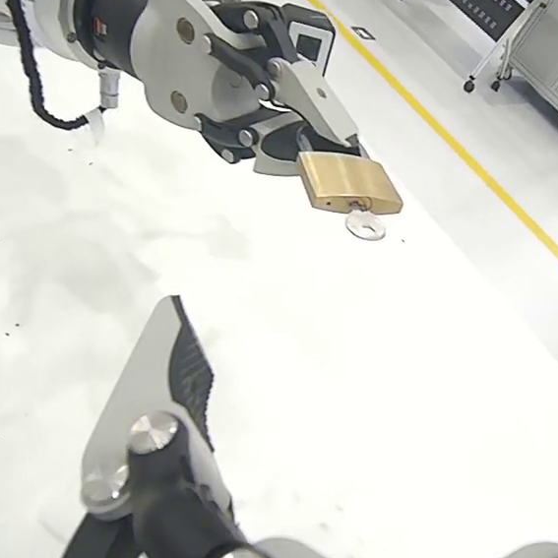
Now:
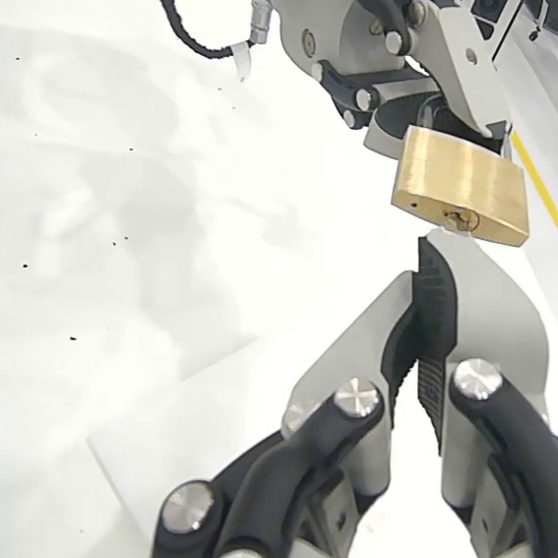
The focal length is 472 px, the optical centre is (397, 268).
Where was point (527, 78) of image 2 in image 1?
[406, 37]
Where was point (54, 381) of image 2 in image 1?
out of view
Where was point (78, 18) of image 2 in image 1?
out of view
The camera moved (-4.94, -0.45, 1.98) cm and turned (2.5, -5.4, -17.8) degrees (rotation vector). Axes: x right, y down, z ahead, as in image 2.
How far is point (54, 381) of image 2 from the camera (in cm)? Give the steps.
Match in image 1: out of view, so can't triangulate
Depth by eye ≈ 26.8 cm
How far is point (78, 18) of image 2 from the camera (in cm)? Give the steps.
Match in image 1: out of view, so can't triangulate
Depth by eye ≈ 39.2 cm
